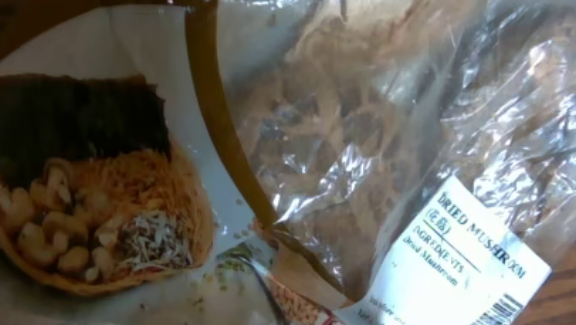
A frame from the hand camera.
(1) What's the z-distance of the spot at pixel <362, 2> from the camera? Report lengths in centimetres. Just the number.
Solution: 8.7
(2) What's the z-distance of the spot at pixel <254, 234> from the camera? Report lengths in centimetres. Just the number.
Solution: 8.4
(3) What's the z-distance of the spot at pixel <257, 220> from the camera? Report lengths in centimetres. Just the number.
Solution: 8.3
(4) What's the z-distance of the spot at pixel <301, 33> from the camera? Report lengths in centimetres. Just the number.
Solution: 8.4
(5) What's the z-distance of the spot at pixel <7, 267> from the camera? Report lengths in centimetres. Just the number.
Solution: 6.5
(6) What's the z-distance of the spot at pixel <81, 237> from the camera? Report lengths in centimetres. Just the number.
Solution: 7.1
